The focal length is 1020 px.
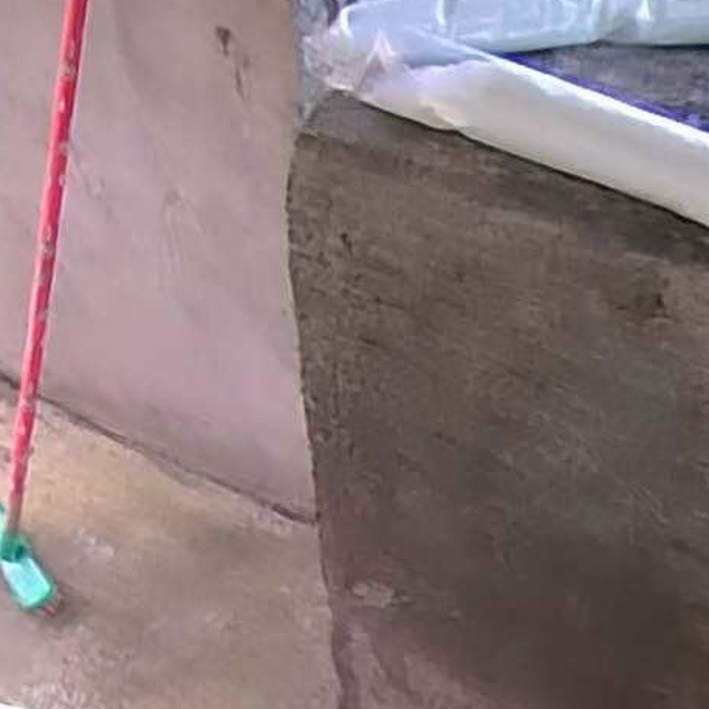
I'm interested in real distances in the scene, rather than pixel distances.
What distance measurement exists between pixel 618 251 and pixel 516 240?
3.0 centimetres

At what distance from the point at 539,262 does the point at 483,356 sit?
44 mm

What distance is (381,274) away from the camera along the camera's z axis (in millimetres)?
326

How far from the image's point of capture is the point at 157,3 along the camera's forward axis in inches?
45.28

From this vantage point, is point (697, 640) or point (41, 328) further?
point (41, 328)

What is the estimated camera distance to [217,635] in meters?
1.491

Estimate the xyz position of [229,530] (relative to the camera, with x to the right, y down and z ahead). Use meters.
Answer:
(-0.195, 0.277, 1.643)

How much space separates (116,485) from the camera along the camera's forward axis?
1.711 m

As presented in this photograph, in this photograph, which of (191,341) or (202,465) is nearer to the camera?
(191,341)

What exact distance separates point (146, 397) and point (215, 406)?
0.452 feet

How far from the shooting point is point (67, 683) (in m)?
1.431

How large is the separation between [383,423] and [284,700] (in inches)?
45.12

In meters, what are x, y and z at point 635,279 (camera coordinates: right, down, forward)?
(0.077, -0.021, 0.275)

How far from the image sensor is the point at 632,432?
30.7 cm

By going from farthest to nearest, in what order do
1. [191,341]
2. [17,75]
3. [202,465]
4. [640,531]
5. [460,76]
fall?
[202,465], [191,341], [17,75], [640,531], [460,76]

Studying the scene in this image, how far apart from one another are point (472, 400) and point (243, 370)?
1195 mm

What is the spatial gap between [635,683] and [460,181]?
219 millimetres

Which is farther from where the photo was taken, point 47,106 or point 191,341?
point 191,341

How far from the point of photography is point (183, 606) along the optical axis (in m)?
1.525

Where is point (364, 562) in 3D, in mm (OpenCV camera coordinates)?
(5, 88, 434)

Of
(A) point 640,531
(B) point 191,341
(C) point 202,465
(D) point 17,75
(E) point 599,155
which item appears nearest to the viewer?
(E) point 599,155

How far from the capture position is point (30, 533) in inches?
64.75

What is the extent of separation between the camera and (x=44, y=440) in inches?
70.09
